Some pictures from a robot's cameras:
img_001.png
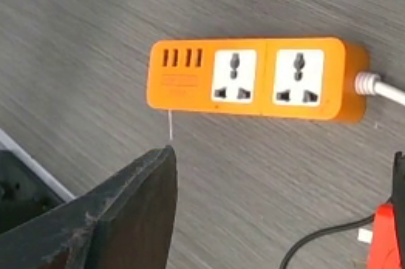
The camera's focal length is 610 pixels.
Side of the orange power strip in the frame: right.
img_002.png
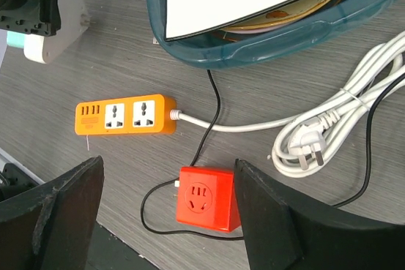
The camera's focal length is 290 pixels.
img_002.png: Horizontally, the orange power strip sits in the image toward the left.
